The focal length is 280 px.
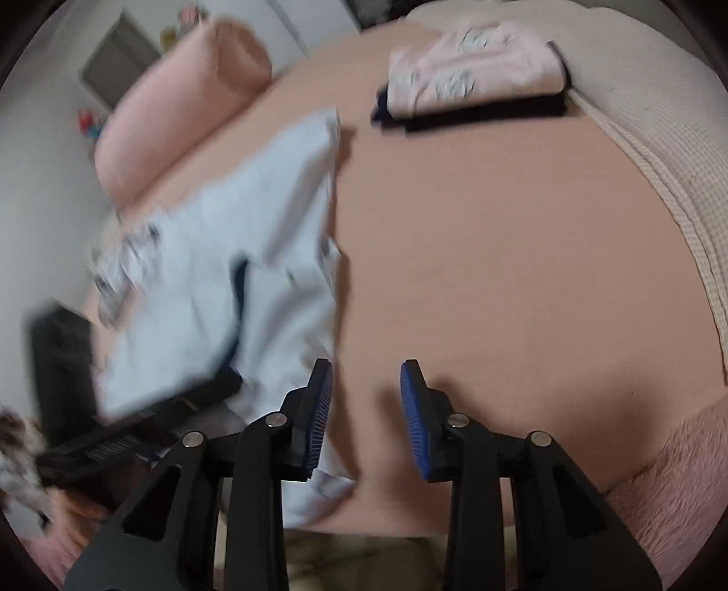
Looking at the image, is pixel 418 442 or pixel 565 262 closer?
pixel 418 442

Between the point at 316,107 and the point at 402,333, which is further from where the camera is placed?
the point at 316,107

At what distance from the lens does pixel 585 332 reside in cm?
12.6

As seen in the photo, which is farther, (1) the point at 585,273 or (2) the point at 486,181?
(2) the point at 486,181

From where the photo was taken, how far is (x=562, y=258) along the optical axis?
0.150 metres

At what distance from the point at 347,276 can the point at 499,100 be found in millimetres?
240

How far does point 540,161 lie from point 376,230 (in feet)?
0.537

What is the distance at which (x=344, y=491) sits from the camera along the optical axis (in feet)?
0.465

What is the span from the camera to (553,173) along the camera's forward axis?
6.98 inches

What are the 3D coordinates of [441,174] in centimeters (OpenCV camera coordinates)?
(7.0, -11.3, 22.7)

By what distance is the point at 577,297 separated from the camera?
13.6cm

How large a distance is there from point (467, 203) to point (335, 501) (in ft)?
0.760

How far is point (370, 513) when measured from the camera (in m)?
0.132

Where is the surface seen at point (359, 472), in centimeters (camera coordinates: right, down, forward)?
(-0.2, 10.5, 14.7)

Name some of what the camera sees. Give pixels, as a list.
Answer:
- cream blanket (660, 150)

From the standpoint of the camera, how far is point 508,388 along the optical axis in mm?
136

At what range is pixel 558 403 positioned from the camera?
11.9 cm
